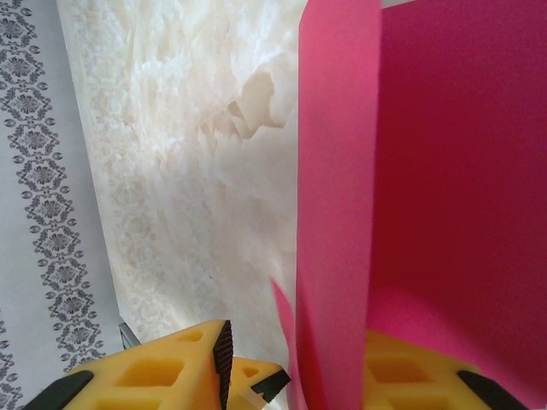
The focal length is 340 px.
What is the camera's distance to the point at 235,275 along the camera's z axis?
0.675 ft

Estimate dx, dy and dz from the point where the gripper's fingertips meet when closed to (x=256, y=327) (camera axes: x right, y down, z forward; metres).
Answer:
(-0.011, 0.035, 0.104)

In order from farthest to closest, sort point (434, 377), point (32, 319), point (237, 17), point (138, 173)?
point (32, 319) → point (138, 173) → point (237, 17) → point (434, 377)

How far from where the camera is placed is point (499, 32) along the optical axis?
7.4cm

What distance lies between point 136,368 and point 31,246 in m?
0.625

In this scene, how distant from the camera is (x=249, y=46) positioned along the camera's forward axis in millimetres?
151

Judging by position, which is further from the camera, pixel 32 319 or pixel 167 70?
pixel 32 319

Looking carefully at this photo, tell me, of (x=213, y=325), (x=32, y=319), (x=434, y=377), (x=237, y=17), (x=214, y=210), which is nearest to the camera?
(x=434, y=377)

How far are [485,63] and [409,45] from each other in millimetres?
20

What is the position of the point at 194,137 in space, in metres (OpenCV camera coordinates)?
(-0.051, -0.045, 0.216)

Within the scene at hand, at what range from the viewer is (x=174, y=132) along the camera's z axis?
0.787 feet

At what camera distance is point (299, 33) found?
124 millimetres

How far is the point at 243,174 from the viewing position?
0.577ft

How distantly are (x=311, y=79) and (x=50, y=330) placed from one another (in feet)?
2.196

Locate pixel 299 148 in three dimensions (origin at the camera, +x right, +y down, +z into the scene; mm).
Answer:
(10, -24, 134)

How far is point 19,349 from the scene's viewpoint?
0.558m

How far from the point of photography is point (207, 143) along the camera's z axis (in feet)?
0.664

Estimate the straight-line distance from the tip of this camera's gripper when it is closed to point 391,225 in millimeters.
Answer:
49

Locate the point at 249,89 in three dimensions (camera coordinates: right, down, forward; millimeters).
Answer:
(-11, -56, 157)

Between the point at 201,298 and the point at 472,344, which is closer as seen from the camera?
the point at 472,344

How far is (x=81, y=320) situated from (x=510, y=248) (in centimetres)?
69.5

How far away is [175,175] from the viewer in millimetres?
255

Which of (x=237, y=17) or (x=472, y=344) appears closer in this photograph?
(x=472, y=344)

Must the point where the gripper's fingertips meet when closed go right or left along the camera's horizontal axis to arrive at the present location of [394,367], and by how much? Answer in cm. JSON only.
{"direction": "right", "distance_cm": 2.5}

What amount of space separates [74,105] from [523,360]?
2.283 feet

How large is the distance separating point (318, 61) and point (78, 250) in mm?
628

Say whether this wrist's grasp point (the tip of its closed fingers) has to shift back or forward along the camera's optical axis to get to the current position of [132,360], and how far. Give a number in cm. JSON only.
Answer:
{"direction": "back", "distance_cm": 2.4}
